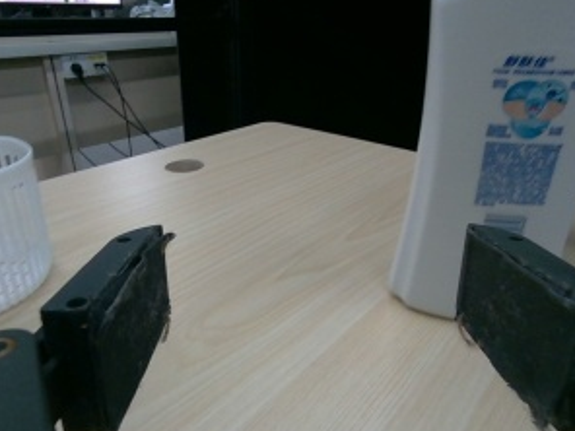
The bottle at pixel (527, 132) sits 0.231 metres from the camera.
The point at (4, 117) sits 1.430 metres from the camera.
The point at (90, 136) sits 1.675 metres from the camera.
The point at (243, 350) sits 0.254 metres from the camera.
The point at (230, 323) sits 0.277 metres from the camera.
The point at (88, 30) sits 1.087 metres from the camera.
